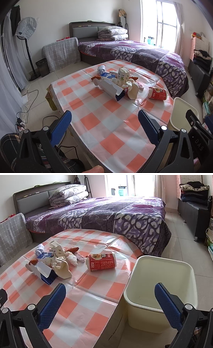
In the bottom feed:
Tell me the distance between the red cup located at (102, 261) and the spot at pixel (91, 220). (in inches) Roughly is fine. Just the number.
18
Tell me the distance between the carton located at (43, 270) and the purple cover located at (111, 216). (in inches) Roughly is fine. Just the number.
20
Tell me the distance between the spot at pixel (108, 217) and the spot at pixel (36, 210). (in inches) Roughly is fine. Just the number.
68
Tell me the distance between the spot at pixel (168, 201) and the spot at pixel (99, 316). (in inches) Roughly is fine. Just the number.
102
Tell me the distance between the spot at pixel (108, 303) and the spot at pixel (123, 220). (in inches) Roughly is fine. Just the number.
20
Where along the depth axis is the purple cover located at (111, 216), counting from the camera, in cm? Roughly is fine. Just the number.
65
